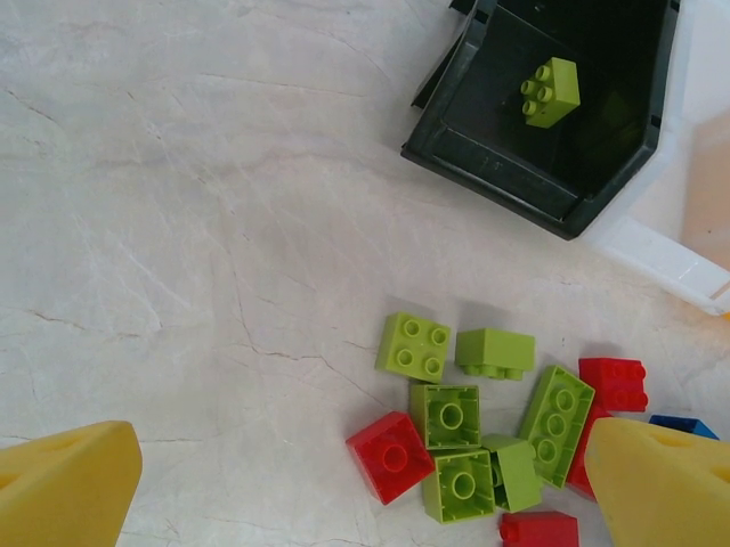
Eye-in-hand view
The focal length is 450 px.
which is nearer, the spot at pixel (x=234, y=413) or the spot at pixel (x=556, y=251)

the spot at pixel (x=234, y=413)

which is nearer, the spot at pixel (x=410, y=350) or the spot at pixel (x=118, y=446)

the spot at pixel (x=118, y=446)

which is nearer, the spot at pixel (x=48, y=337) or the spot at pixel (x=552, y=381)

the spot at pixel (x=48, y=337)

